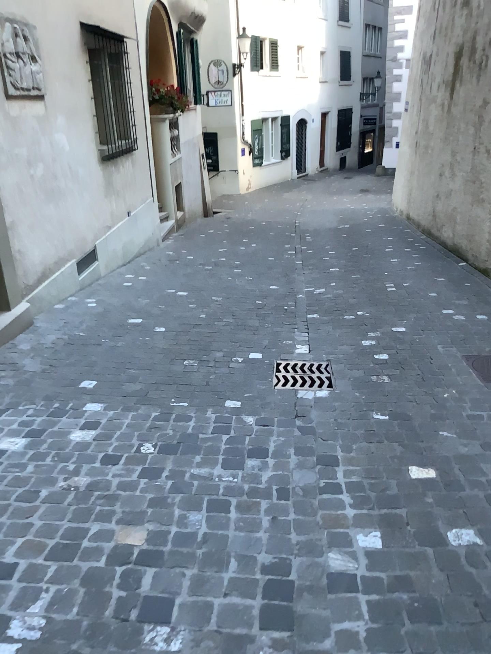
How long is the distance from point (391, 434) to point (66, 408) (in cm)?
173

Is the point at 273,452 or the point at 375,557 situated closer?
the point at 375,557

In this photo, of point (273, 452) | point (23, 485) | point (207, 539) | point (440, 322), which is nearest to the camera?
point (207, 539)

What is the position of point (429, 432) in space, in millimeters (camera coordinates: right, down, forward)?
(906, 548, 2670)

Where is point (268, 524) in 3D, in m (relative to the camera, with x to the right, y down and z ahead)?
(0.09, 0.76, 2.03)

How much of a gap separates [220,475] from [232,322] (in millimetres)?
2332

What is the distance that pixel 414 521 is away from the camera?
2.00 metres

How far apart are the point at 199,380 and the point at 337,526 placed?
158 cm

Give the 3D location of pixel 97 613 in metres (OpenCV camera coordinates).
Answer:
(-0.44, 0.87, 1.62)

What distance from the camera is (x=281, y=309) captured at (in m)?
4.93

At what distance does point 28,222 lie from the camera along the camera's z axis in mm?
4625

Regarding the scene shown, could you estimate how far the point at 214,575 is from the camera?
177cm

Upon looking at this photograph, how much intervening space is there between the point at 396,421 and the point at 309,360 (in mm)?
1042

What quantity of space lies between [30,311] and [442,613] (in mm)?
4206

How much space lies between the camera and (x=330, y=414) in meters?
2.94

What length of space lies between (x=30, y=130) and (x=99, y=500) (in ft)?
11.9

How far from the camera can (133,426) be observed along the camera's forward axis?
9.16ft

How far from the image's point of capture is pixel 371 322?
4523mm

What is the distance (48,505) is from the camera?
2.12 metres

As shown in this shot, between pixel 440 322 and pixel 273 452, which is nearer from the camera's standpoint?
pixel 273 452

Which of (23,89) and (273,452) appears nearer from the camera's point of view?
(273,452)

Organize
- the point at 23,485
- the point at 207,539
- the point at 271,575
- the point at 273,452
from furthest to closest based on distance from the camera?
the point at 273,452 > the point at 23,485 > the point at 207,539 > the point at 271,575

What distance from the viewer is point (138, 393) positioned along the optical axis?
3207 mm
